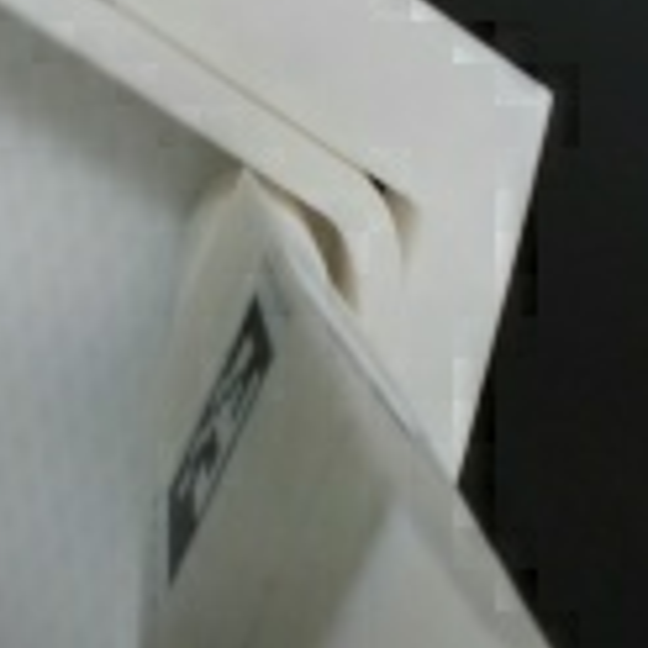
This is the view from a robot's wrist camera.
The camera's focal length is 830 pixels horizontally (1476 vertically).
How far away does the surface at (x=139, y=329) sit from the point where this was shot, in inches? About 7.5 inches
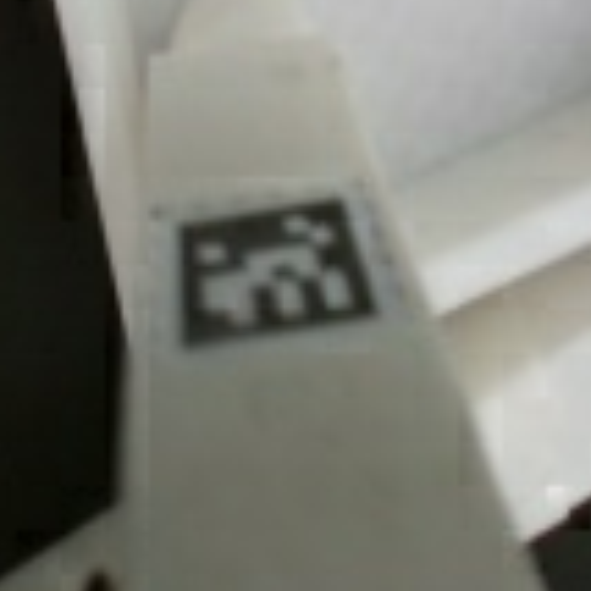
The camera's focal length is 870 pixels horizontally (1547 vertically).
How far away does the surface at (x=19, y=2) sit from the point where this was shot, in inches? About 6.9 inches
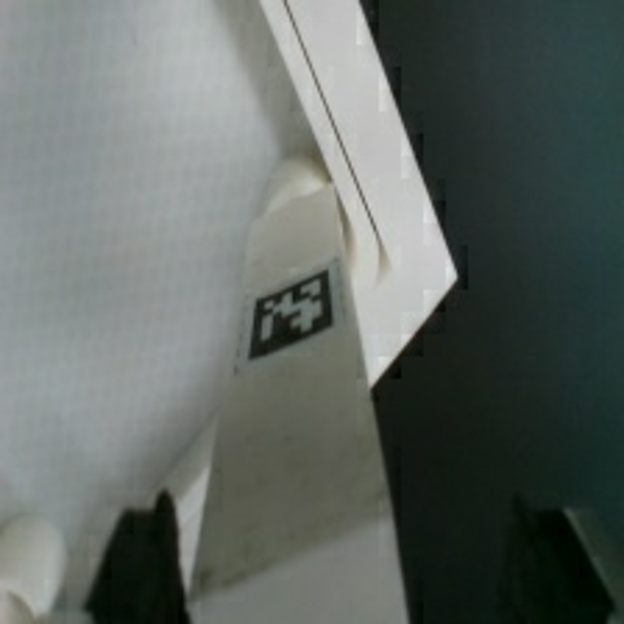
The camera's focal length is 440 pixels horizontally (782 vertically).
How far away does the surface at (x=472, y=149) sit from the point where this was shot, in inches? About 8.0 inches
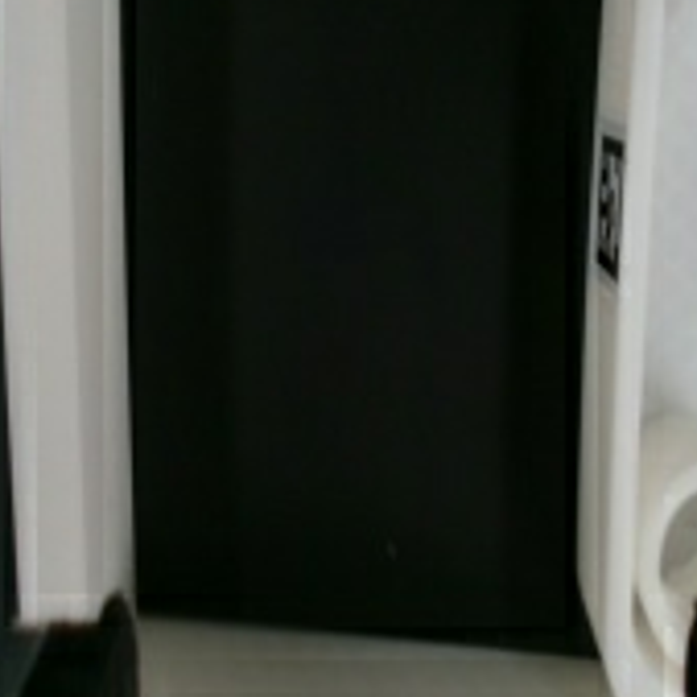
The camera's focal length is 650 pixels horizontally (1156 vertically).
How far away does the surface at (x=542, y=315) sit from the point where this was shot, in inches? About 7.6 inches
